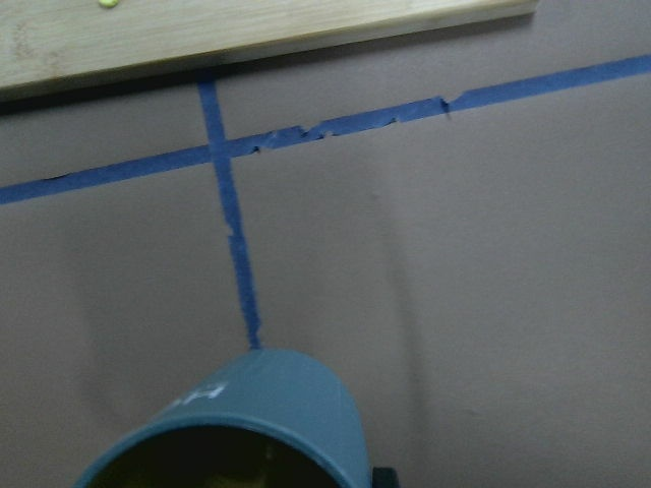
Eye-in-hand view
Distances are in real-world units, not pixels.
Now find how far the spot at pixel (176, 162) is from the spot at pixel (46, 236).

About 0.085 m.

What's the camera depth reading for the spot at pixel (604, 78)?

Estimated at 0.252 m.

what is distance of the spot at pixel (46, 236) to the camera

Around 0.265 m.

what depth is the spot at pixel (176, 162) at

0.263 m, roughly.

